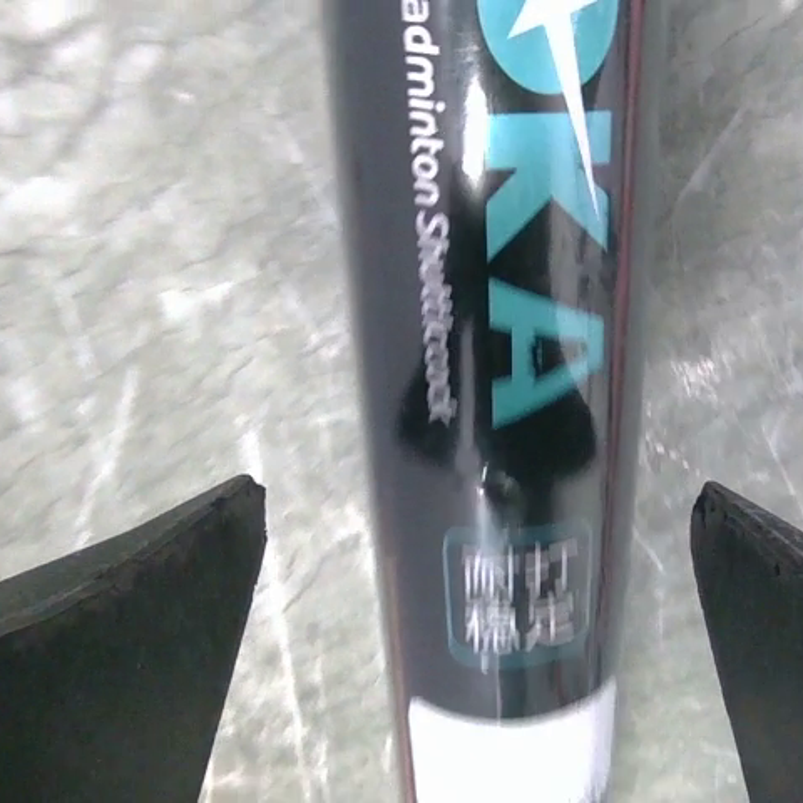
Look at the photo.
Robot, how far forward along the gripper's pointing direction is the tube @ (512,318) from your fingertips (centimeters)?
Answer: 1.6 centimeters
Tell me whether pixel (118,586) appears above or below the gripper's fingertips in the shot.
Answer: below
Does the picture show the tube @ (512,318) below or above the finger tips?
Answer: above
